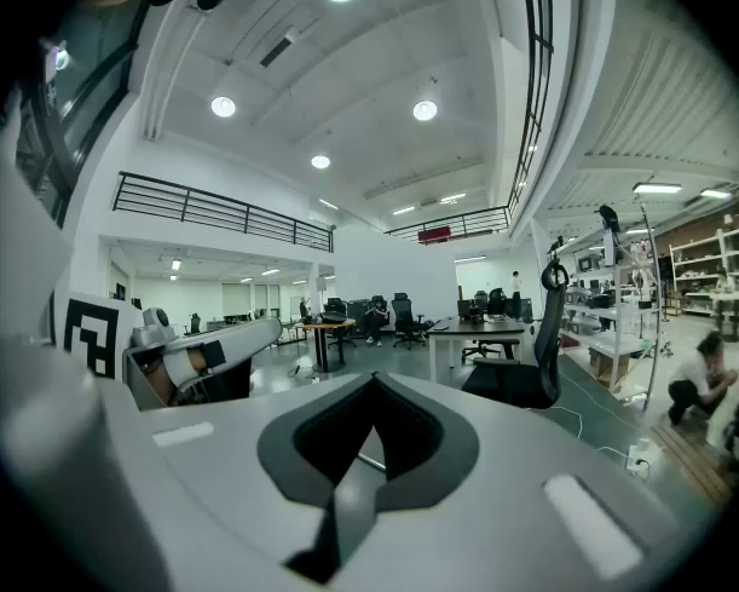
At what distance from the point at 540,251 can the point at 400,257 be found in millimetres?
3141

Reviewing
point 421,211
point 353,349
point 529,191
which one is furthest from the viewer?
point 421,211

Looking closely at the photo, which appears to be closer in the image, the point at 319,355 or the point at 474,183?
the point at 319,355

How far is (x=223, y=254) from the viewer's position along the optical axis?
143.91 inches

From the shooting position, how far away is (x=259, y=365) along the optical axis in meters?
2.95

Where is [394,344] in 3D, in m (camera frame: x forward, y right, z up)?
(3.740, 0.524, -1.012)

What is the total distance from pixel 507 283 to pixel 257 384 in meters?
6.73

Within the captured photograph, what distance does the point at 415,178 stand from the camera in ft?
20.37

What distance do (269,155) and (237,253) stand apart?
10.449 feet

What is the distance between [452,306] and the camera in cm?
407.2

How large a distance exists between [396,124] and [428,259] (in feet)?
12.85

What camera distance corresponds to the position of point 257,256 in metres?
4.10

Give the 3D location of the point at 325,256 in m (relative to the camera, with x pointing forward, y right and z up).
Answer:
(5.738, -1.409, 1.280)

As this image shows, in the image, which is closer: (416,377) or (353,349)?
(416,377)

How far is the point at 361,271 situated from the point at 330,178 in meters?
3.90

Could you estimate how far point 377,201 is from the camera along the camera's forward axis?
789.0 centimetres

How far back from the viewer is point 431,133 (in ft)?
13.25

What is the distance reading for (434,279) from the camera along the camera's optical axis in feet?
14.04

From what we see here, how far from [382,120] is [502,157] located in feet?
11.27

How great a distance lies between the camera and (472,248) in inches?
190.25

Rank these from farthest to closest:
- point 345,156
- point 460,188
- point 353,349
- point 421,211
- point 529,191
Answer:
1. point 421,211
2. point 460,188
3. point 345,156
4. point 353,349
5. point 529,191

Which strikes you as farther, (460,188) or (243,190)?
(460,188)

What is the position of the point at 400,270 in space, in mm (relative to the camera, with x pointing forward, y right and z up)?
(4705, 821, 664)
